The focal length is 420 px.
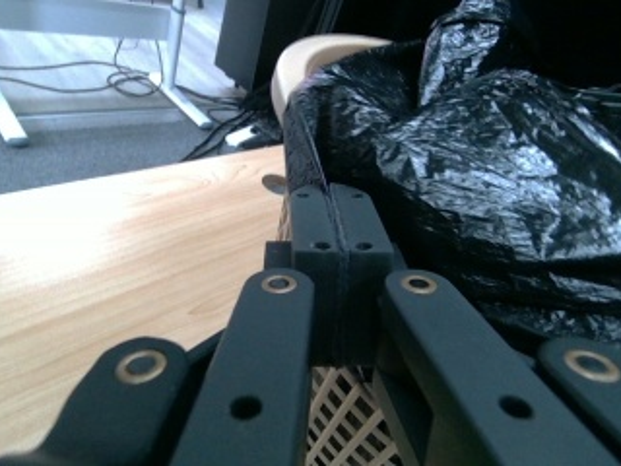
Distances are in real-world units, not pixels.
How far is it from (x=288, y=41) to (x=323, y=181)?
183.8 cm

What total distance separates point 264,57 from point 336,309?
6.345ft

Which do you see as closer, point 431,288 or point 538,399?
point 538,399

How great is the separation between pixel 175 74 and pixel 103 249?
74.58 inches

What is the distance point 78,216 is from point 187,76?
80.57 inches

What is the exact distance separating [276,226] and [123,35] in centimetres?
166.6

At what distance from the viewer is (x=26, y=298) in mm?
328

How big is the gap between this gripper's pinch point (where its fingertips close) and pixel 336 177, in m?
0.039

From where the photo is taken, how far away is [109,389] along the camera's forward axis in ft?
0.181

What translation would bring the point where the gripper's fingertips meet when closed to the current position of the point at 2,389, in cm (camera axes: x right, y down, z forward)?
(-20.8, 10.9, 16.7)

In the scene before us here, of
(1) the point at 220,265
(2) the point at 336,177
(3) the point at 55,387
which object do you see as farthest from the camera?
(1) the point at 220,265

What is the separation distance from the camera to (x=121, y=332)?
13.13 inches

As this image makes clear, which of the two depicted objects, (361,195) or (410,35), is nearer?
(361,195)

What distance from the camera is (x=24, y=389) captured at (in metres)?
0.279

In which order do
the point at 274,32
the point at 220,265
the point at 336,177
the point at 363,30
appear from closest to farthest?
the point at 336,177 < the point at 220,265 < the point at 363,30 < the point at 274,32

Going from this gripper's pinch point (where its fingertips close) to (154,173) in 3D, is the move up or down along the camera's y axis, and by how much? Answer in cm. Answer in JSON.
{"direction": "up", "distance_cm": 6.7}

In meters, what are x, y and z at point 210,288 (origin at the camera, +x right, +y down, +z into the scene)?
(-0.095, 0.053, 0.399)

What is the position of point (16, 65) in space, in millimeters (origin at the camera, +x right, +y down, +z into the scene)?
(-1273, -727, 1777)

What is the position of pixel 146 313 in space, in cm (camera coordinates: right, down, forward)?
(-14.0, 6.9, 35.5)

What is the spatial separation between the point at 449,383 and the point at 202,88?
234.7 centimetres

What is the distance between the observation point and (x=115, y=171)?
57.95 inches

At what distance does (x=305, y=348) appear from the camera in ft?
0.204

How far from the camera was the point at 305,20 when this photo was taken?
5.470 feet

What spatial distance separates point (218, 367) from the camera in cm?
5.8

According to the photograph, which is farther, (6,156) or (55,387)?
(6,156)

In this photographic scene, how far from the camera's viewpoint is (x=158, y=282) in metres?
0.384

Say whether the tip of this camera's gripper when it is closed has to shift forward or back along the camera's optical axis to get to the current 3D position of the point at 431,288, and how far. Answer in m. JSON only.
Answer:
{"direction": "back", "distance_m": 0.029}
